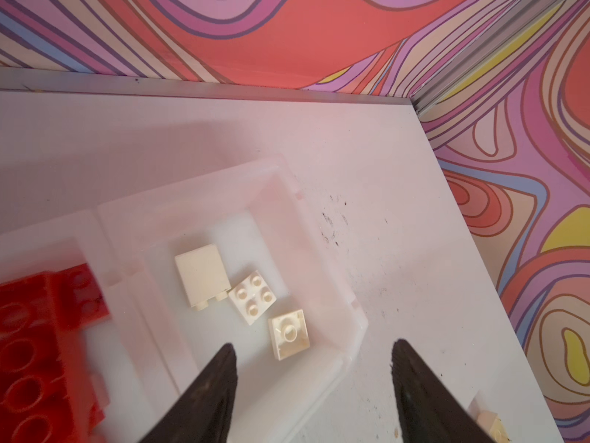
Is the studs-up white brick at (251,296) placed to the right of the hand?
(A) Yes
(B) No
B
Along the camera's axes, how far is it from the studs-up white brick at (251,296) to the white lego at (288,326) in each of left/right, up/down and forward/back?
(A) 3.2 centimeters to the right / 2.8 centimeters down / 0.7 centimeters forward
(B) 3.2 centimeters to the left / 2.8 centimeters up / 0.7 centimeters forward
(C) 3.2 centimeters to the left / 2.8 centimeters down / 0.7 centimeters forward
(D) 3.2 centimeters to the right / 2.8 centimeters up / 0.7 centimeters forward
A
